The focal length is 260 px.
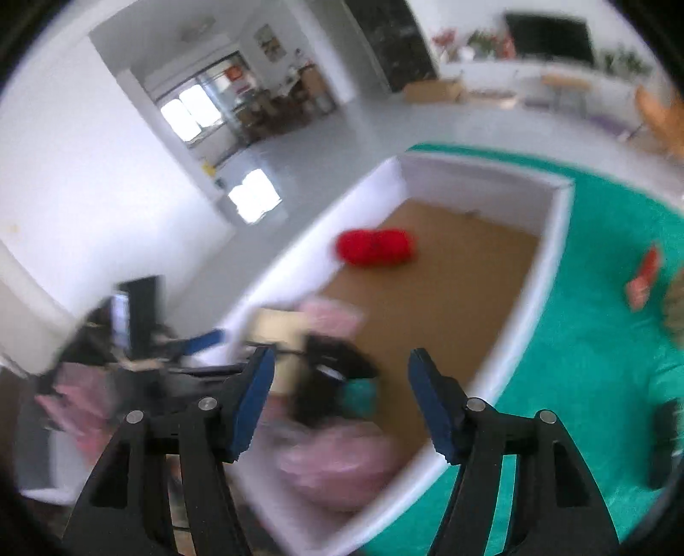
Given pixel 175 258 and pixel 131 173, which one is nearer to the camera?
pixel 131 173

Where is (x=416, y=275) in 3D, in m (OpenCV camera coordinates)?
(0.111, -0.014, 0.363)

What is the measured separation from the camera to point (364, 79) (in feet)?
10.435

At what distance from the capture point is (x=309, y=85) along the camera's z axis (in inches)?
128.69

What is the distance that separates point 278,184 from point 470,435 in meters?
2.803

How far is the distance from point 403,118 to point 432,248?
2631mm

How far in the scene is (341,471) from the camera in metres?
0.230

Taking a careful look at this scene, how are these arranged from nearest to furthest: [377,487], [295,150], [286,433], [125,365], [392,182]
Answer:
[125,365], [377,487], [286,433], [392,182], [295,150]

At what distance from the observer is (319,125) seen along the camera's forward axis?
3.364 meters

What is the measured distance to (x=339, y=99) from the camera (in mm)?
3502

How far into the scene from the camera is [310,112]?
3609mm

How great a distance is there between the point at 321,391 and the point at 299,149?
3302 millimetres

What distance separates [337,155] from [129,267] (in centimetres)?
218.9

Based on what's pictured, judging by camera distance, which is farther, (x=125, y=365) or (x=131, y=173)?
(x=131, y=173)

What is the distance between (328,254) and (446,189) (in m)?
0.225

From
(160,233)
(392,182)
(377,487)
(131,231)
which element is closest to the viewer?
(377,487)

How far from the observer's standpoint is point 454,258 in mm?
348

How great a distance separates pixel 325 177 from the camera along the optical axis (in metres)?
2.188

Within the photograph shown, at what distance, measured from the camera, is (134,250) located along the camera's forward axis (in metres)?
1.738

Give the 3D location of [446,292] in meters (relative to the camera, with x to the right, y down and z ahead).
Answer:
(0.141, 0.009, 0.325)

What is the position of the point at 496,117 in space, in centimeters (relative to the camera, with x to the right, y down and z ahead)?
(137.9, -145.5, 164.4)

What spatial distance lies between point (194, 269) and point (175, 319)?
0.505 metres

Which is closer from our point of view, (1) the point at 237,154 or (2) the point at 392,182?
(2) the point at 392,182
